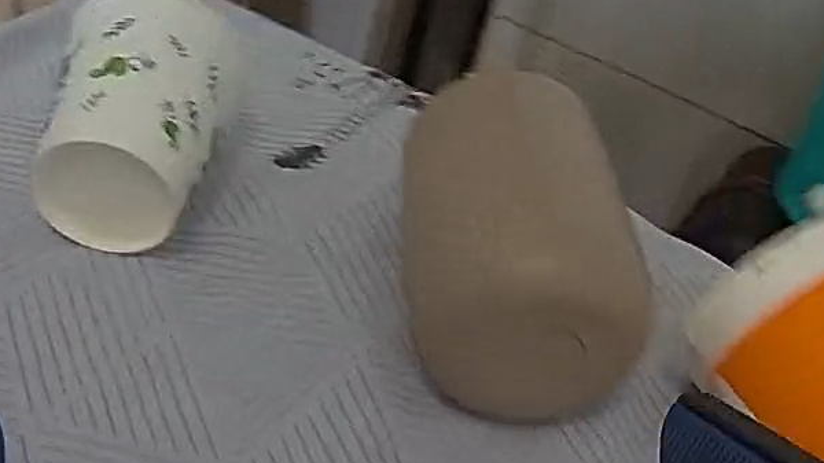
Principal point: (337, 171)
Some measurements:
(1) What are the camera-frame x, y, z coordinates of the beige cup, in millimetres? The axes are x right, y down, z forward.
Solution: (57, 20, 298)
